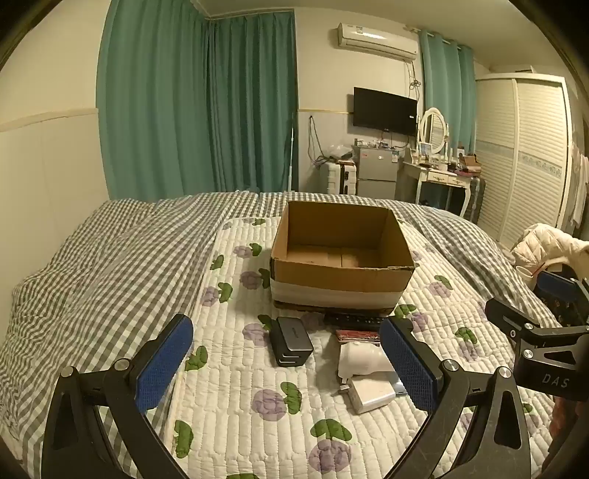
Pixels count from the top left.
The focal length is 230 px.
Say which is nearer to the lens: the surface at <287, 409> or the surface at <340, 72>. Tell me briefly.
That's the surface at <287, 409>.
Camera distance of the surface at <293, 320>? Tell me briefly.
About 1.0 ft.
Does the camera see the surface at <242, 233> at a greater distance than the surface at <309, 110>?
no
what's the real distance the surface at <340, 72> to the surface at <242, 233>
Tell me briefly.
Looks like 7.3 ft.
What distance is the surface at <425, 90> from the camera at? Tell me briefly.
The camera is 5.5 ft from the surface at <425, 90>.
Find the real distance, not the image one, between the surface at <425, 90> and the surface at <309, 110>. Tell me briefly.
They're about 4.6 ft apart.
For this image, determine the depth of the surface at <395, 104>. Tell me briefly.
About 5.8 ft from the camera.
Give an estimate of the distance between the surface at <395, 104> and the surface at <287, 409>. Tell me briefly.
Around 8.4 ft.
